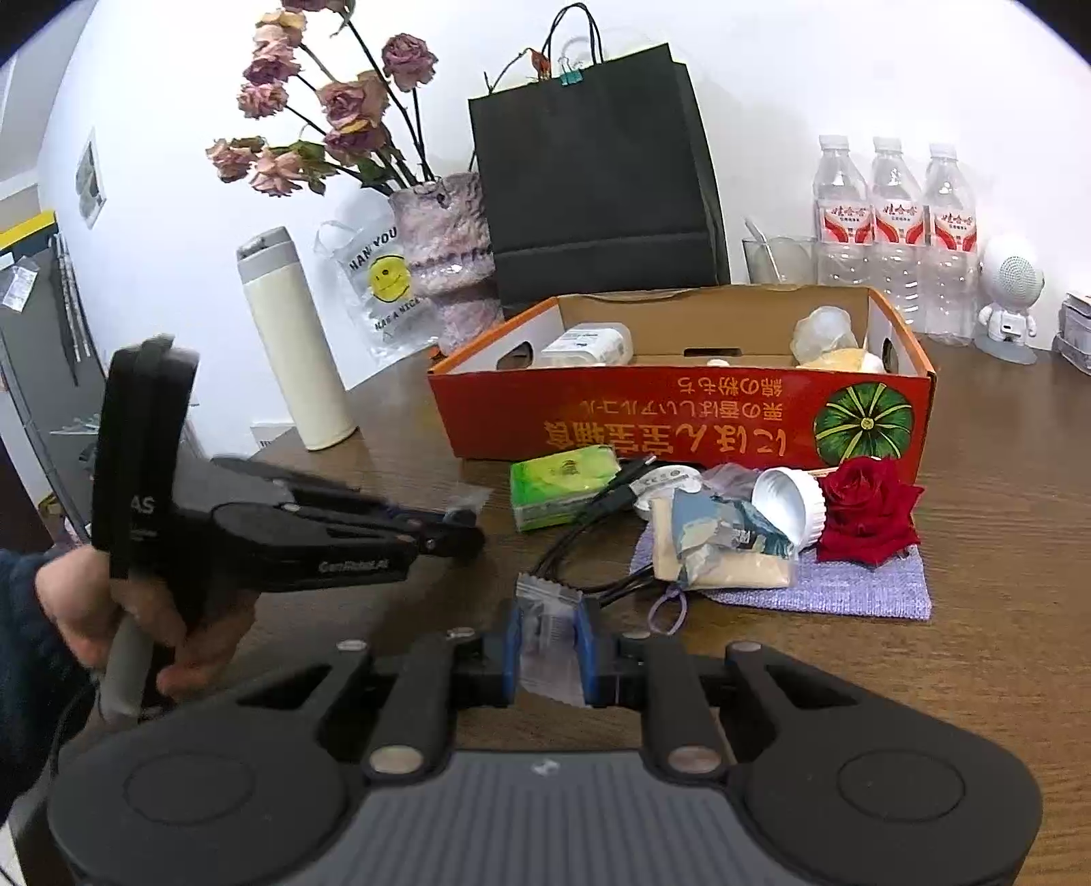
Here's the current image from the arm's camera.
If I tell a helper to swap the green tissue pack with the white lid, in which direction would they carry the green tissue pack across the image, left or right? right
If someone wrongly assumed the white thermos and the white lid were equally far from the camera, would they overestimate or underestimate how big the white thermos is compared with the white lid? underestimate
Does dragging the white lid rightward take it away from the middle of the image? yes
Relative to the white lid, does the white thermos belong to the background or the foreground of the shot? the background
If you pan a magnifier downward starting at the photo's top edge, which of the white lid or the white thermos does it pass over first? the white thermos
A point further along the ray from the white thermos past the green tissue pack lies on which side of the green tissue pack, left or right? right
